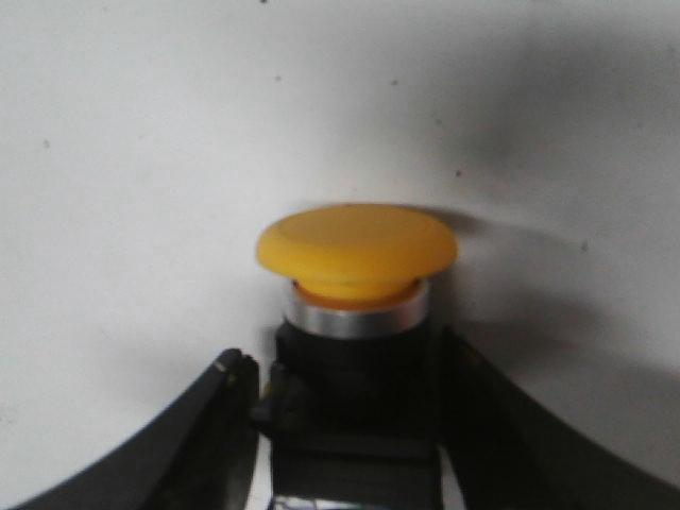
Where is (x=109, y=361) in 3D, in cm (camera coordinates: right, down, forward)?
(-6.0, 3.1, 13.9)

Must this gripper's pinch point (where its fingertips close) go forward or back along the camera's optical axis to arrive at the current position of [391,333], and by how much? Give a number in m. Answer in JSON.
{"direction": "back", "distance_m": 0.019}

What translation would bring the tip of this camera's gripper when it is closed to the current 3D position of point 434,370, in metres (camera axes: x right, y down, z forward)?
(0.019, -0.003, 0.002)

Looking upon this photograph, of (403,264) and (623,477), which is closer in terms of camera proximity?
(623,477)

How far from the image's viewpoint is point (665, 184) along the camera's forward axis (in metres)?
0.099

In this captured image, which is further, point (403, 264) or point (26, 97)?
point (26, 97)

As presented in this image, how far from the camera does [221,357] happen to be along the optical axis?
0.107m

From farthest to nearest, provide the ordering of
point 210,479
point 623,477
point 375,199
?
1. point 375,199
2. point 210,479
3. point 623,477

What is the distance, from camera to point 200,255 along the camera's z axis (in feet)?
0.407

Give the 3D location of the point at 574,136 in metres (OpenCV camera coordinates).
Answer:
(0.045, -0.020, 0.100)

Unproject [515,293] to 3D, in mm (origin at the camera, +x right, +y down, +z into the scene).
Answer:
(38, 11, 111)

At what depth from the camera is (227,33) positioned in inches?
4.29

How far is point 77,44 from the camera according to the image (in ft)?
0.383

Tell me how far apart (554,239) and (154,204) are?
8.9cm

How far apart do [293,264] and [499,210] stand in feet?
0.145

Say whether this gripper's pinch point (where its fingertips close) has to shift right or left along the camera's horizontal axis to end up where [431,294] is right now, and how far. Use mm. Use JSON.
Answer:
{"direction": "right", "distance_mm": 18}

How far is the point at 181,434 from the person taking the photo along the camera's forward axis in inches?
3.16

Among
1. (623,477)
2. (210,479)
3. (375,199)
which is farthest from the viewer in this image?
(375,199)

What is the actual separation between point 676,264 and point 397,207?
5.5cm

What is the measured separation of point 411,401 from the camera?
0.102m

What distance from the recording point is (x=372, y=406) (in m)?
0.099

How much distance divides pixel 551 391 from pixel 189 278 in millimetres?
86

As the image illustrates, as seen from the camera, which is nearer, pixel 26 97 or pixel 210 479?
pixel 210 479

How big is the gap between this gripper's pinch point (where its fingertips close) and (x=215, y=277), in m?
0.041

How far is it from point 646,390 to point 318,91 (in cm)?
9.2

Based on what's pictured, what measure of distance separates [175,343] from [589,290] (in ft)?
0.317

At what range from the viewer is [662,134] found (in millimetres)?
97
